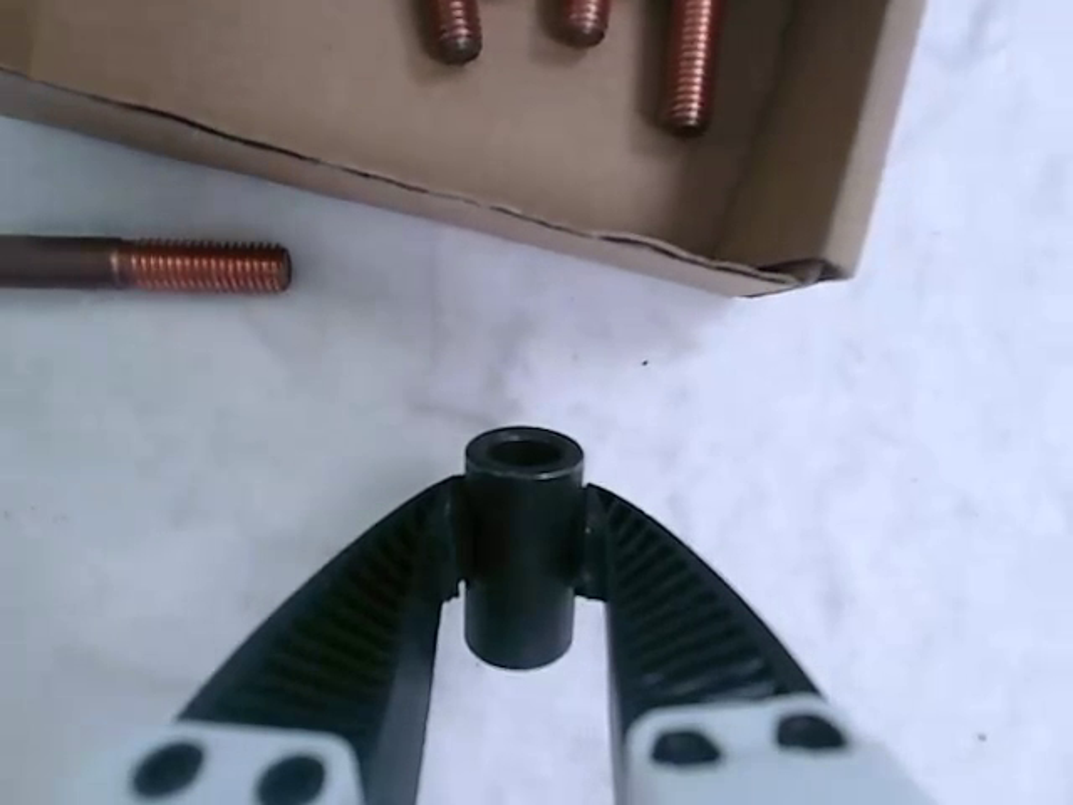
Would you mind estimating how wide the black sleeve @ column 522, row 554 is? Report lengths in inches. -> Approximately 0.8 inches.
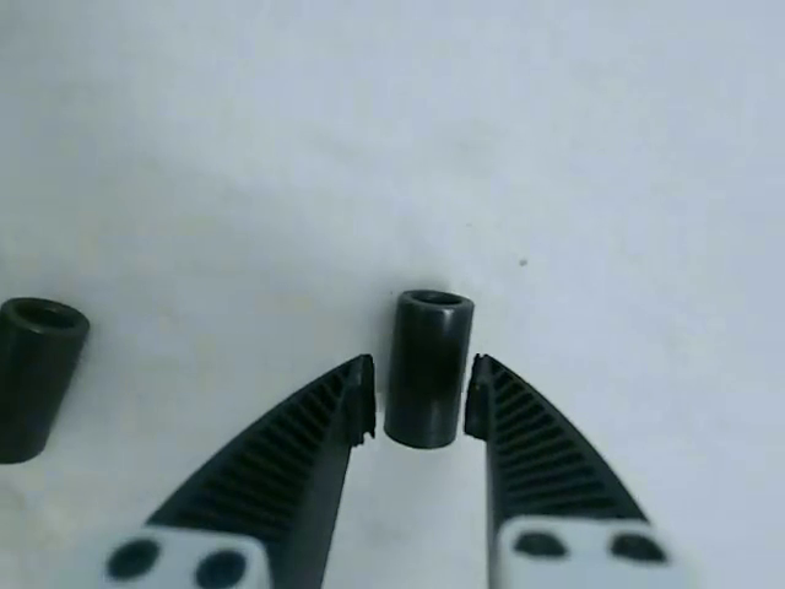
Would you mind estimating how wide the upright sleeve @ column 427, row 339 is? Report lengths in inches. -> Approximately 0.7 inches.
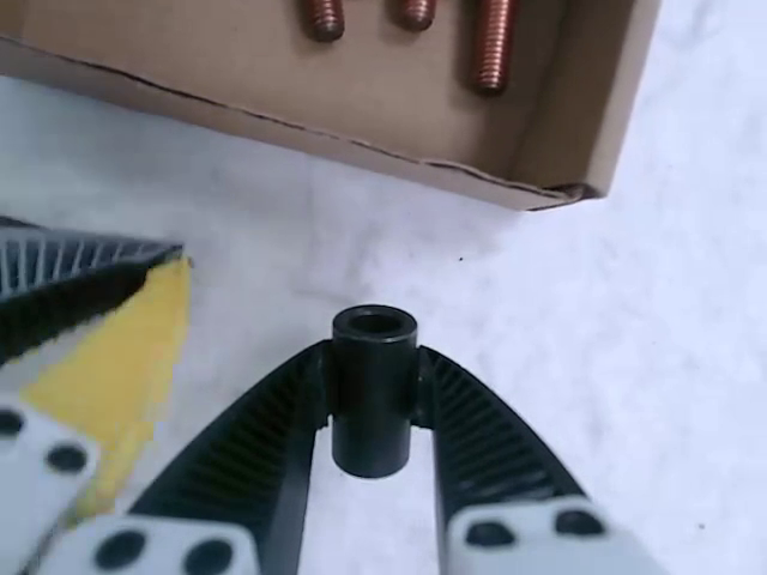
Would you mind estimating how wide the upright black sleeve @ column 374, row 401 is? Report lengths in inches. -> Approximately 0.8 inches.
